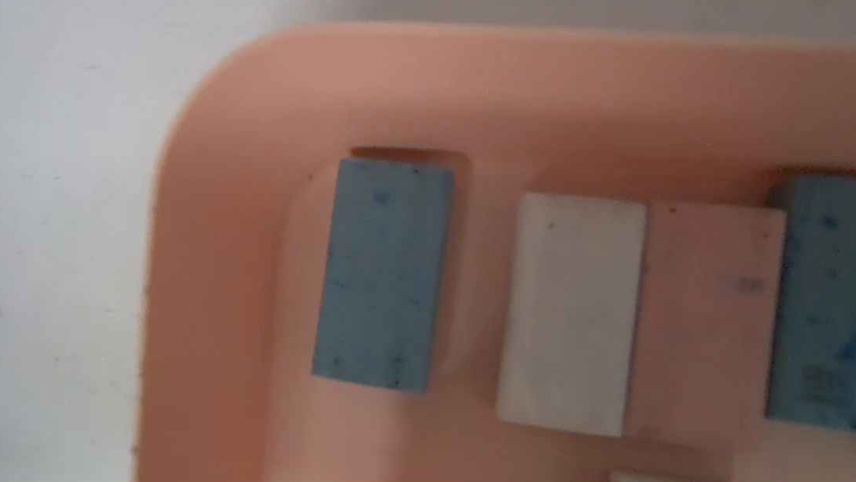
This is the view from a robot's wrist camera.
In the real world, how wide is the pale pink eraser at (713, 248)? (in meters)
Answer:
0.025 m
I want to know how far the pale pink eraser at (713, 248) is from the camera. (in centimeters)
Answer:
10.2 cm
